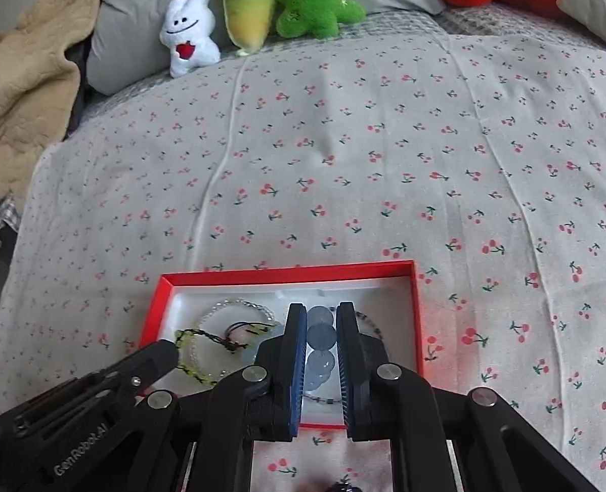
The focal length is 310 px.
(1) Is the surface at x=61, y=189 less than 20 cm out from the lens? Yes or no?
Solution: no
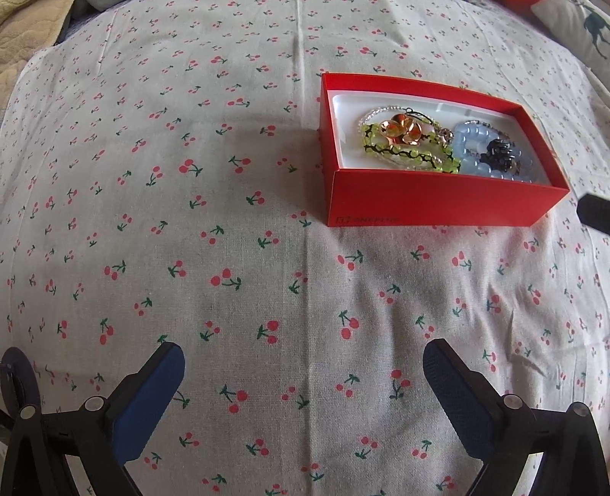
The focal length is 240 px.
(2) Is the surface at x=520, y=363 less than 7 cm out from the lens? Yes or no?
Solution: no
